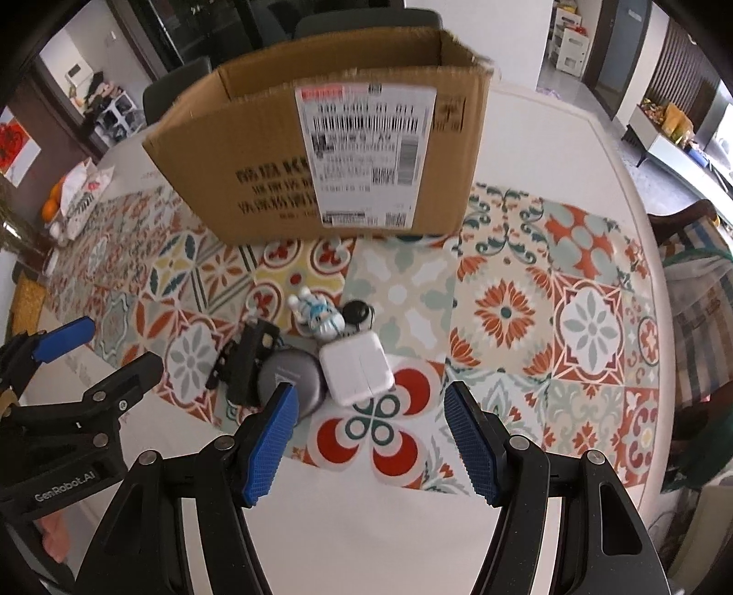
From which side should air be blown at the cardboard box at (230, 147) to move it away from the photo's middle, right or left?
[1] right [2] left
1

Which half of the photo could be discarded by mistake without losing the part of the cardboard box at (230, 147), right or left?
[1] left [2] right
2

